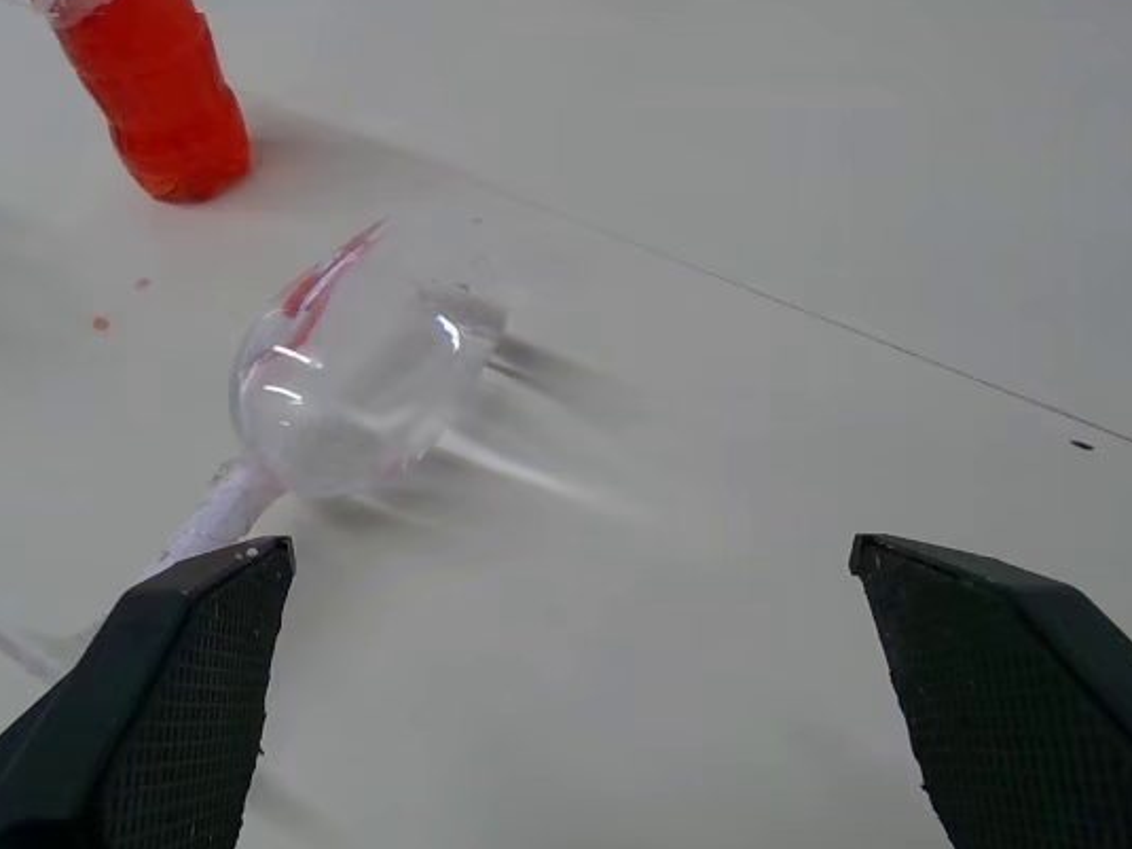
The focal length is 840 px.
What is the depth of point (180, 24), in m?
0.346
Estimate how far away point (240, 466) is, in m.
0.292
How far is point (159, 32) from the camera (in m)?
0.340
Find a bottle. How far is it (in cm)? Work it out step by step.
Pixel: (134, 37)
Opposite edges: (94, 97), (209, 33)
Span in pixels = √((209 − 94)² + (97 − 33)²) = 132 px
Physical span ≈ 5.6 cm
Depth = focal length × physical span / span in pixels = 840 × 5.6 / 132 = 35.6 cm
